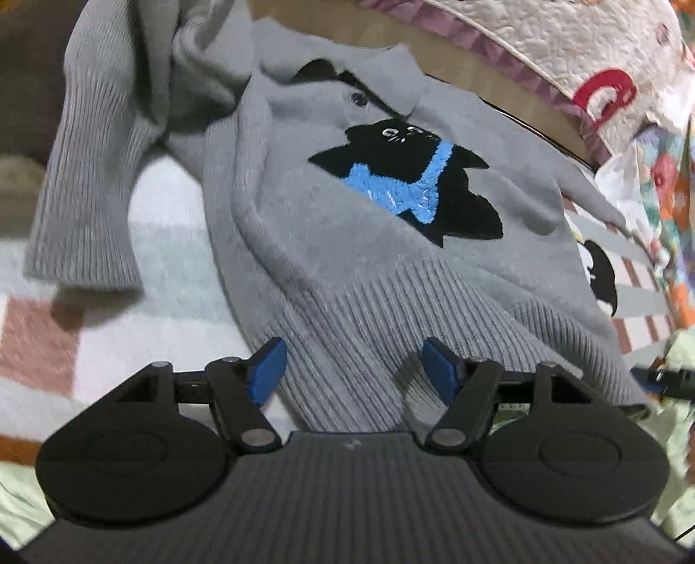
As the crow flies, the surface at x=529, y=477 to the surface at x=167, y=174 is 27.2 cm.
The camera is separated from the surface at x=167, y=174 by 21.7 cm.
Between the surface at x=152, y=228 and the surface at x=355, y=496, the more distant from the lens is the surface at x=152, y=228.
